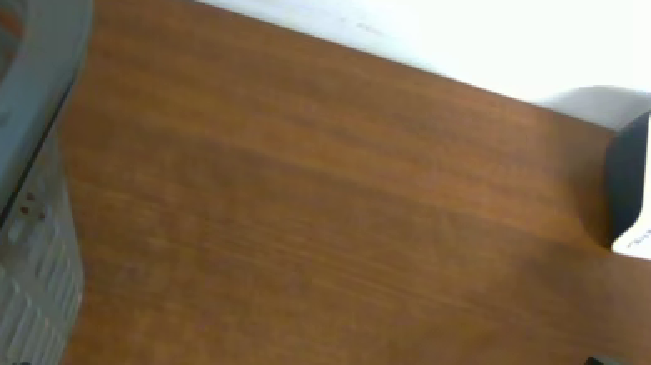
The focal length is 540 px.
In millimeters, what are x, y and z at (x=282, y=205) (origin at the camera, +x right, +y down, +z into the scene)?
(-37, 20, 463)

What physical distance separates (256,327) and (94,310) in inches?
4.74

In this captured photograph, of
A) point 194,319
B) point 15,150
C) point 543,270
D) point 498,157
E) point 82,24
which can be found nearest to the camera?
point 15,150

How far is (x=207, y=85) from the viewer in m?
0.505

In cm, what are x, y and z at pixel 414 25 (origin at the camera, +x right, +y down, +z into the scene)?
(8.5, -15.0, 52.6)

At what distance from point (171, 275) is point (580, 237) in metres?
0.370

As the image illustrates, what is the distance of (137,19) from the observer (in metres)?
0.525

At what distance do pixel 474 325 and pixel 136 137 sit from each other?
328 mm

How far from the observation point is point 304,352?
0.410 meters

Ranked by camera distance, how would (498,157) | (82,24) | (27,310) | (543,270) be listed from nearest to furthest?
(82,24) < (27,310) < (543,270) < (498,157)

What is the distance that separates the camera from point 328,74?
1.767ft

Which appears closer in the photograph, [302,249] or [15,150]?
[15,150]

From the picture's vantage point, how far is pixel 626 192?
1.615ft

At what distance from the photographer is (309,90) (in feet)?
1.722

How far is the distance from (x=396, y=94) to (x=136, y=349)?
33.4cm

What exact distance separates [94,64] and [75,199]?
137 millimetres

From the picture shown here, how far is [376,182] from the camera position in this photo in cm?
49.2

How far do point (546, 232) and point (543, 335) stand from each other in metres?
0.099

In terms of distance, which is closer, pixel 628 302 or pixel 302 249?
pixel 302 249

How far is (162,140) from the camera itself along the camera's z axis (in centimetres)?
46.9

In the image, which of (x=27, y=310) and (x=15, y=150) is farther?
(x=27, y=310)

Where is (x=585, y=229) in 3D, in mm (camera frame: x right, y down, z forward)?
(245, 44, 514)

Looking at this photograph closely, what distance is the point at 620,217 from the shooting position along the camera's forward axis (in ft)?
1.636
